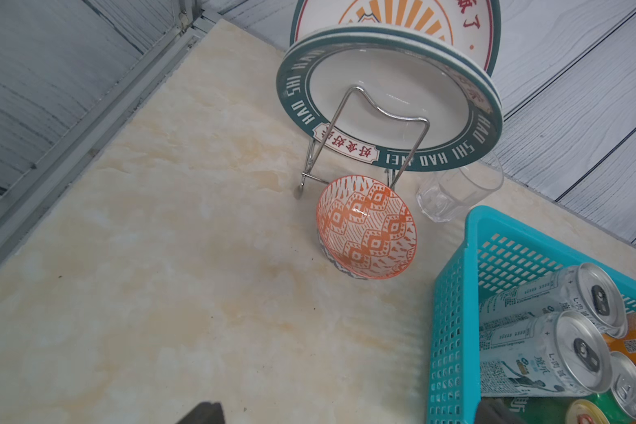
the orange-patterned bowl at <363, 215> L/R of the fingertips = right
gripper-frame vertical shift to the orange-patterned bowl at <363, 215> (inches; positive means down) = 1.0
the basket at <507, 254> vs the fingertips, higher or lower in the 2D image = higher
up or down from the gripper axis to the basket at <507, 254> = down
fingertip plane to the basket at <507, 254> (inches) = 8.8
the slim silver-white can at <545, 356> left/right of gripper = right
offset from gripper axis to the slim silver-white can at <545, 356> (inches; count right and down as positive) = 5.8, 2.5
